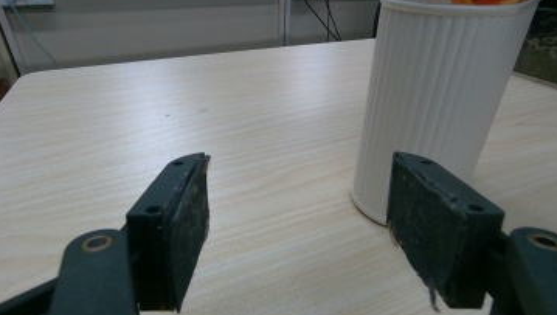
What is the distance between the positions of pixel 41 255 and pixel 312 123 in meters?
0.226

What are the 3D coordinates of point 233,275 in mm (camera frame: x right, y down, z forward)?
(-22, 59, 168)

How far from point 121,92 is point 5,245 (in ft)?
0.747

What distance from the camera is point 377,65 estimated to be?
16.9 centimetres

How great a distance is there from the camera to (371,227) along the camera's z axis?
0.199 m

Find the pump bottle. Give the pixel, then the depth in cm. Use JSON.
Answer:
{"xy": [432, 106], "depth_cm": 15.6}

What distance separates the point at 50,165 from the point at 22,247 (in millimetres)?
85

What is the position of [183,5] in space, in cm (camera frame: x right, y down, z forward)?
(-39.5, -63.5, 138.6)

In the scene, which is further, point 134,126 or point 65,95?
point 65,95

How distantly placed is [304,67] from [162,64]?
0.195 metres

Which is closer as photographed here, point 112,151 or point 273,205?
point 273,205

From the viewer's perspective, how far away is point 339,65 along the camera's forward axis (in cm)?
47.1

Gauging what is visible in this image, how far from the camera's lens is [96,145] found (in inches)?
10.78

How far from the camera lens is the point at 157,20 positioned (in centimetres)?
138.1

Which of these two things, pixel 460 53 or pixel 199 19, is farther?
pixel 199 19

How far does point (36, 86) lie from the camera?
38.3 cm

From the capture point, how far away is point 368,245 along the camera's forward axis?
0.187 metres

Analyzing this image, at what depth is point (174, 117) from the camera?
31.9 centimetres
